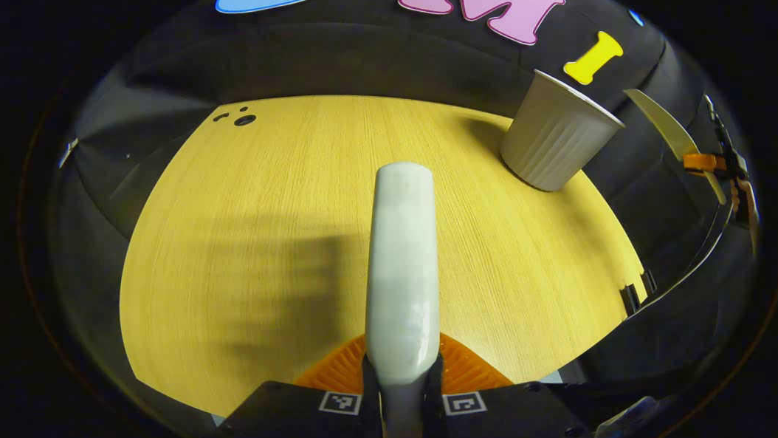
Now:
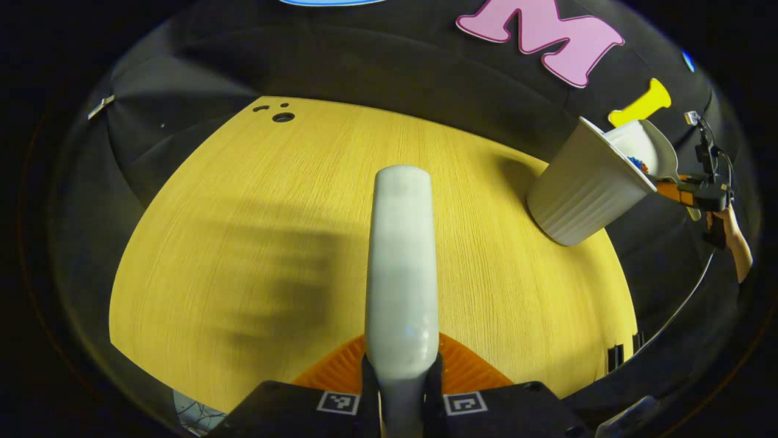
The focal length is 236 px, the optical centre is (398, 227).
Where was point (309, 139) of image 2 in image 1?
[274, 135]
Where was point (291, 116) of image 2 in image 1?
[253, 117]
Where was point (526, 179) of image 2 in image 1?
[495, 136]
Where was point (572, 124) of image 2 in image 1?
[529, 78]
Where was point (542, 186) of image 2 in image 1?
[512, 139]
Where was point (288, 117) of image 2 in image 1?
[250, 119]
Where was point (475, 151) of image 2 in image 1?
[441, 118]
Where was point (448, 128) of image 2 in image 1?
[408, 102]
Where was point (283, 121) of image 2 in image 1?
[245, 124]
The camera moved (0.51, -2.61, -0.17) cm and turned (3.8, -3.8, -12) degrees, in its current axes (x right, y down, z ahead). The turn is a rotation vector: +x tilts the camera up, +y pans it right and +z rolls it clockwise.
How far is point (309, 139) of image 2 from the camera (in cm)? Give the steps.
Same point in image 1: (274, 135)
Lens distortion: too large to triangulate
Depth ≈ 41.6 cm
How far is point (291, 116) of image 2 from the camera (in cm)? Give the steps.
Same point in image 1: (253, 117)
Lens distortion: too large to triangulate
Depth ≈ 45.4 cm
